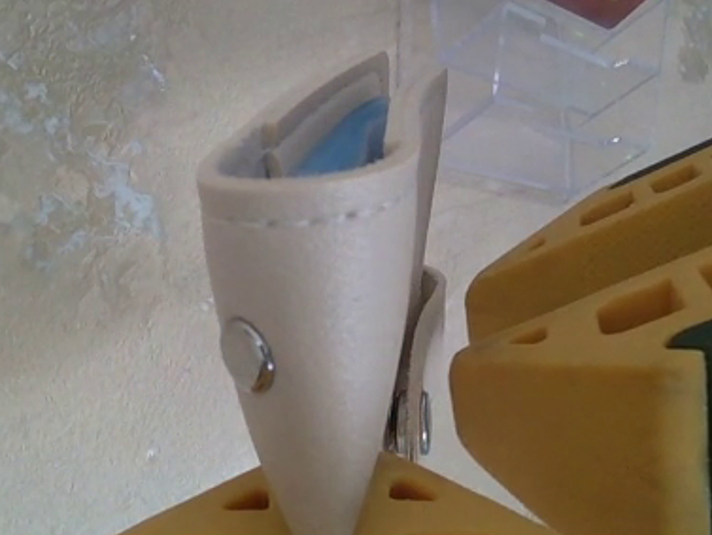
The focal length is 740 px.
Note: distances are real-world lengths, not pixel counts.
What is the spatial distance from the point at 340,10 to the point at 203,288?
0.12 m

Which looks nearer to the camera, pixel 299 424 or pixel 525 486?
pixel 299 424

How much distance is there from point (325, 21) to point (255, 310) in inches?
9.03

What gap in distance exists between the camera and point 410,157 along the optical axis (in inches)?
2.49

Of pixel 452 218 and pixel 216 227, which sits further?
pixel 452 218

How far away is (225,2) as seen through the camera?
24.2 cm

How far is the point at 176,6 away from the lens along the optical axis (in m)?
0.23

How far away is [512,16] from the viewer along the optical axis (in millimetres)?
339

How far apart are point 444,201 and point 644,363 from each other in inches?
8.91

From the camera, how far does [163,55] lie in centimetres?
22.6

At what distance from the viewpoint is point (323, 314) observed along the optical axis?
6.0cm

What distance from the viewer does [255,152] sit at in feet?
0.24

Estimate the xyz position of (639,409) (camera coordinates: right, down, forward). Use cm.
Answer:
(3.0, 1.5, 8.0)

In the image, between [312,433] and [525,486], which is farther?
[525,486]

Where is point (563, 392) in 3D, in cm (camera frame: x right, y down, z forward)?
(2.4, 1.4, 8.8)

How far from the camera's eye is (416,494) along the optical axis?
8.3cm

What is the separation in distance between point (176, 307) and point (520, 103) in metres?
0.19
